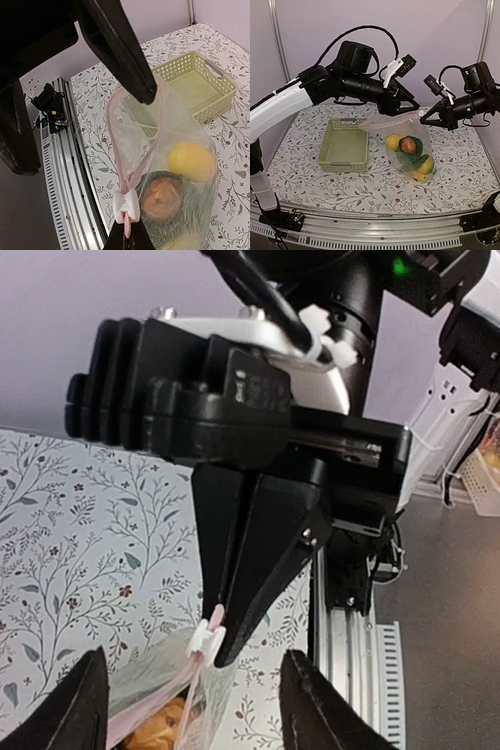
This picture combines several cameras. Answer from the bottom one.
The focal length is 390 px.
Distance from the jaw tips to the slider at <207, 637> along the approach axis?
~28 millimetres

